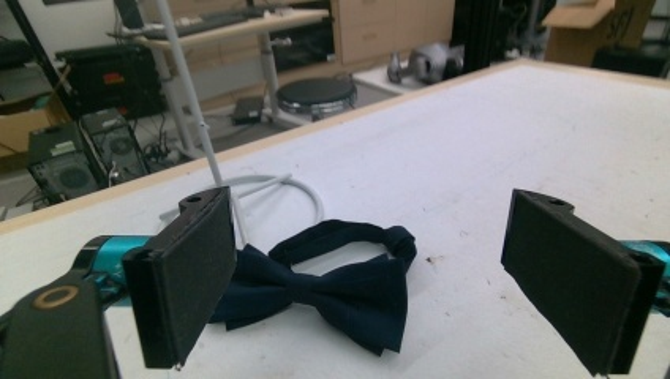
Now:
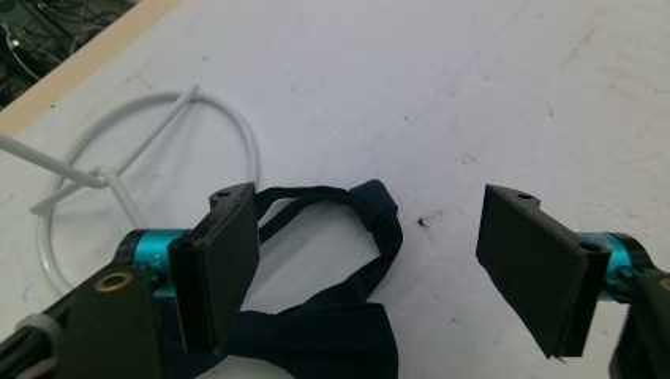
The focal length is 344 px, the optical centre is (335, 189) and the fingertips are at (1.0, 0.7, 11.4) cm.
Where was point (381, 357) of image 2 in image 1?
[392, 307]
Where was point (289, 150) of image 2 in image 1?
[345, 215]
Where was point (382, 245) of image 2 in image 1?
[401, 256]
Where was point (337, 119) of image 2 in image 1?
[379, 204]
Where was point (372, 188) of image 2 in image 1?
[398, 229]
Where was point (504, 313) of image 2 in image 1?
[485, 315]
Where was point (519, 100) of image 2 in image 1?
[497, 210]
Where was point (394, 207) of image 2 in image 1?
[412, 237]
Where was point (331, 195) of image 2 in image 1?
[370, 230]
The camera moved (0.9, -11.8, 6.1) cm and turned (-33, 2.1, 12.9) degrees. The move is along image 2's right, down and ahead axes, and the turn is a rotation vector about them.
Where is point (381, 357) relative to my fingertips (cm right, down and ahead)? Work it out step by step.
In image 1: (392, 307)
Lens distortion: small
Corrected for the turn = (392, 307) rotated by (33, -2.1, -12.9) degrees = (380, 90)
Disparity in y = 90 - 357 = -267 px
Pixels from centre = 90 - 189 = -99 px
Depth = (focal length · move down - pixels from centre · move ahead) / disparity = (344 · (-11.8) - (-99) · 6.1) / (-267) = (-4059.2 - (-603.9)) / (-267) = -3455.3 / (-267) = 12.9 cm
Right of the camera = (x - centre x) · depth / focal length = (381 - 335) · 12.9 / 344 = 1.7 cm
Down from the camera = (y - centre y) · depth / focal length = (357 - 189) · 12.9 / 344 = 6.3 cm
From the fingertips = (right, down, depth) - fingertips = (1.7, 6.3, 12.9) - (1.0, 0.7, 11.4) = (0.7, 5.6, 1.5) cm
Would the fingertips close on that exact spot? no
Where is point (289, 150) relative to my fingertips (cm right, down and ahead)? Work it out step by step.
In image 1: (345, 215)
Lens distortion: small
Corrected for the turn = (345, 215) rotated by (33, -2.1, -12.9) degrees = (314, 1)
Disparity in y = 1 - 150 = -149 px
Pixels from centre = 1 - 189 = -188 px
Depth = (focal length · move down - pixels from centre · move ahead) / disparity = (344 · (-11.8) - (-188) · 6.1) / (-149) = (-4059.2 - (-1146.8)) / (-149) = -2912.4 / (-149) = 19.5 cm
Right of the camera = (x - centre x) · depth / focal length = (289 - 335) · 19.5 / 344 = -2.6 cm
Down from the camera = (y - centre y) · depth / focal length = (150 - 189) · 19.5 / 344 = -2.2 cm
From the fingertips = (right, down, depth) - fingertips = (-2.6, -2.2, 19.5) - (1.0, 0.7, 11.4) = (-3.6, -2.9, 8.1) cm
Would the fingertips close on that exact spot? no
